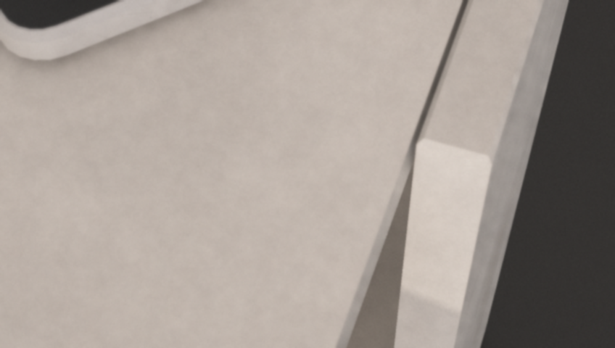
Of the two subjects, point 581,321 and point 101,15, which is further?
point 581,321

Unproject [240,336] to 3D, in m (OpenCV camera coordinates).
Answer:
(-0.011, 0.026, 0.190)

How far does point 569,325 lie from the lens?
669mm

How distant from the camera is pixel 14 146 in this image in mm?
212

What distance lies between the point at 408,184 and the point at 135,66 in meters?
0.25

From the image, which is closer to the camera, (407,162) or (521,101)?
(407,162)

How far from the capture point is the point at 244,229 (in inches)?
7.94

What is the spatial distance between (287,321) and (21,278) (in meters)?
0.05

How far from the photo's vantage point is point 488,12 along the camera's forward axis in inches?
8.98

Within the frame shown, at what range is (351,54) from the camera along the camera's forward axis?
22.3 cm

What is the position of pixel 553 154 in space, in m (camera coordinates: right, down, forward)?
(0.154, -0.012, 0.734)

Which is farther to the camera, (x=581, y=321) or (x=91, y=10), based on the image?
(x=581, y=321)

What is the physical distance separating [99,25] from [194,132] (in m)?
0.03

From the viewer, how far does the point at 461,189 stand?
0.22 meters

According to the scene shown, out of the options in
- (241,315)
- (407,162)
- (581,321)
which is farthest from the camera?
(581,321)

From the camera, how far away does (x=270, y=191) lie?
0.675ft

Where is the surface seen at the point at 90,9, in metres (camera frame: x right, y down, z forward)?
(-0.041, -0.031, 0.219)

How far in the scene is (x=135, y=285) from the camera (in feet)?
0.64

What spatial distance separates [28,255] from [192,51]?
0.05 meters

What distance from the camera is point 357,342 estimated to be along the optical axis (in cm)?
42.0

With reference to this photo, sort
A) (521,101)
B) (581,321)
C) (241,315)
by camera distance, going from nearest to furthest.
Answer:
(241,315), (521,101), (581,321)

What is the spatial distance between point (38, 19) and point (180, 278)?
5.8 cm

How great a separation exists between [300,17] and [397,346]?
93 millimetres
